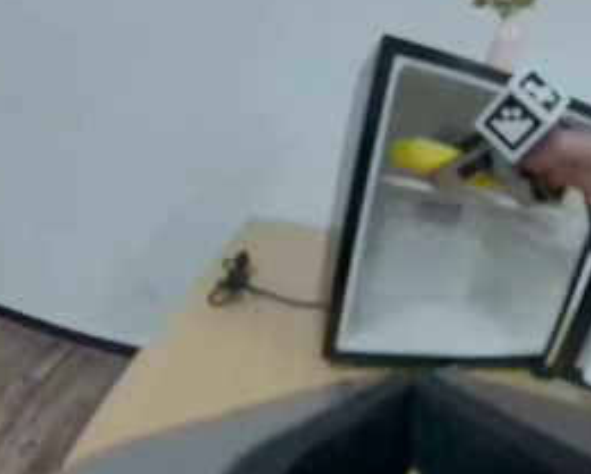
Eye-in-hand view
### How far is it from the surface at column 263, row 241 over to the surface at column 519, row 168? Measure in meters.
My estimate is 0.778 m.

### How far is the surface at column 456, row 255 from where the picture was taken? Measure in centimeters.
About 65.1 cm from the camera.

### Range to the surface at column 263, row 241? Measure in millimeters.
I'd say 1021 mm.

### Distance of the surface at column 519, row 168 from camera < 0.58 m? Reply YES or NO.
YES.

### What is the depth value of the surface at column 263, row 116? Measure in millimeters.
I'd estimate 1128 mm.

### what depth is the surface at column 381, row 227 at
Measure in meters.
0.652 m, roughly.

